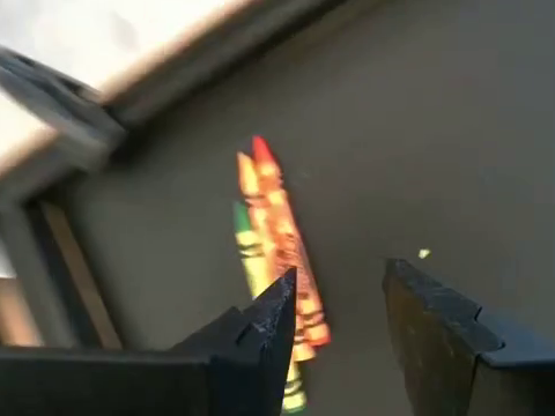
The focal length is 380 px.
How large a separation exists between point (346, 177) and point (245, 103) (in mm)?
60

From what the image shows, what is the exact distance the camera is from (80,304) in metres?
0.188

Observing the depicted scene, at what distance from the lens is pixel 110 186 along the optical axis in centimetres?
19.8

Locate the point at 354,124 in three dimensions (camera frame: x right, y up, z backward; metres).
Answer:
(0.035, 0.038, -0.167)

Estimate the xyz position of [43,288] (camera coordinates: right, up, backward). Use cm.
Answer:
(-11.3, -3.9, -18.6)

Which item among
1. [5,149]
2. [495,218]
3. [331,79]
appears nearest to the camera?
[495,218]

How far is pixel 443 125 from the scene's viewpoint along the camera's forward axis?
0.157m

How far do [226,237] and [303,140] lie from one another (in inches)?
2.30

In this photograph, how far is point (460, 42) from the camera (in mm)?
156

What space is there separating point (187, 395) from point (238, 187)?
0.480ft

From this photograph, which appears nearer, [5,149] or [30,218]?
[30,218]

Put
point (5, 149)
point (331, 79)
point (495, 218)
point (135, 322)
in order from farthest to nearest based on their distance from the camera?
point (5, 149)
point (135, 322)
point (331, 79)
point (495, 218)

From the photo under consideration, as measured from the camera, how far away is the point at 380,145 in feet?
0.537

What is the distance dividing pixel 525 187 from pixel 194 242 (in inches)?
5.84

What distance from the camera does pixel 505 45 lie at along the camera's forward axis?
0.497 ft

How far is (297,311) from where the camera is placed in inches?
6.45

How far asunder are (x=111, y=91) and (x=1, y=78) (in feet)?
0.162

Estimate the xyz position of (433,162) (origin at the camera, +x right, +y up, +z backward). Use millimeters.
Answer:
(67, 20, -158)

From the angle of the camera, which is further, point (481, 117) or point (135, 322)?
point (135, 322)

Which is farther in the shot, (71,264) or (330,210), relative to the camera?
(71,264)

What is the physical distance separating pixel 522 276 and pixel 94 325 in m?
0.196

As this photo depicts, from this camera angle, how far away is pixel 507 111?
15.1 centimetres

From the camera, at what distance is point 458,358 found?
0.196 feet
